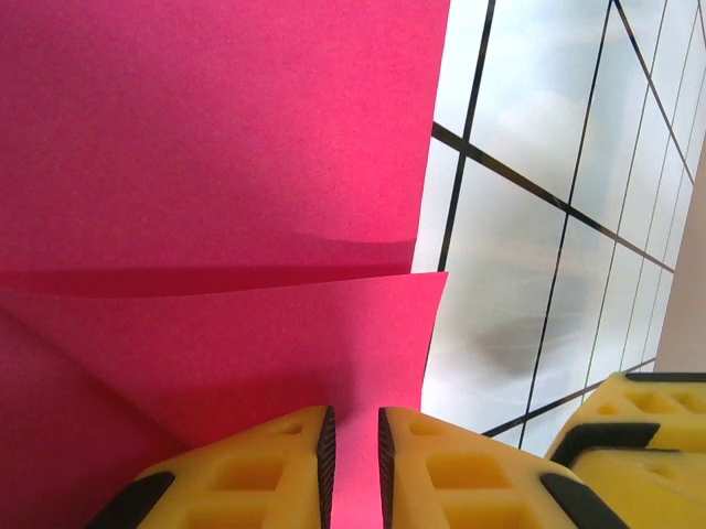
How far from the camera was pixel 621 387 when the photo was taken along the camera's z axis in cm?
12.1

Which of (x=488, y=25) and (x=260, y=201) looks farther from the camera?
(x=488, y=25)

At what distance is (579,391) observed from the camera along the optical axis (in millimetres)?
272

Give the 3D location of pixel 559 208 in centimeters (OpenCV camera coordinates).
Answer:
(9.3, -2.6, 19.4)

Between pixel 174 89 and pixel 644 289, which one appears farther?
pixel 644 289

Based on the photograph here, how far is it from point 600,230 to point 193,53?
0.800ft

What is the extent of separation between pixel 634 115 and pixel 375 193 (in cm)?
23.8

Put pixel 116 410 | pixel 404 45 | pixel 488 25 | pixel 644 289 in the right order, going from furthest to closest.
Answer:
pixel 644 289
pixel 488 25
pixel 404 45
pixel 116 410

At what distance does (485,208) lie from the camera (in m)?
0.14

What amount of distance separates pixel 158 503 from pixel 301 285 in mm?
42

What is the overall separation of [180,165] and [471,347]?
0.386ft

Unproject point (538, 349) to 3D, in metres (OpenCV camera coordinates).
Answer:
(0.088, 0.039, 0.204)

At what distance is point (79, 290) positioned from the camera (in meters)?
0.06

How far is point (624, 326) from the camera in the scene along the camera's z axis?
34.1cm

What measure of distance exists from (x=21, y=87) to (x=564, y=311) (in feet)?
0.75

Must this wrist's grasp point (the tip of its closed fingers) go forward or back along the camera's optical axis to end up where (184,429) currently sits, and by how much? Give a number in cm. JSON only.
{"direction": "back", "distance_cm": 2.1}

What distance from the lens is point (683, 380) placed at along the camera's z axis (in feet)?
0.41

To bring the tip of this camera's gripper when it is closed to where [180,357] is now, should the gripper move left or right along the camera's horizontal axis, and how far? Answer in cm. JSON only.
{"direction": "left", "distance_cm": 2.9}

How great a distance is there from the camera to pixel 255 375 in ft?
0.26

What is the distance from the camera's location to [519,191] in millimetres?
160

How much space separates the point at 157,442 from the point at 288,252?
41 millimetres

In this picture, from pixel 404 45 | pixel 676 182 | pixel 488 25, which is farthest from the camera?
pixel 676 182

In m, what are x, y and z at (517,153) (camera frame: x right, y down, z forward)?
(0.059, -0.040, 0.154)

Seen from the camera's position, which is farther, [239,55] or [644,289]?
[644,289]

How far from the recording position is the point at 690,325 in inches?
20.79

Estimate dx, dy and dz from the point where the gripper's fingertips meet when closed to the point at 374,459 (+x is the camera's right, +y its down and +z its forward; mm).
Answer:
(5, 15, 19)

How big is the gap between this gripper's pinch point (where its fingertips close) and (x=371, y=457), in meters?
0.02
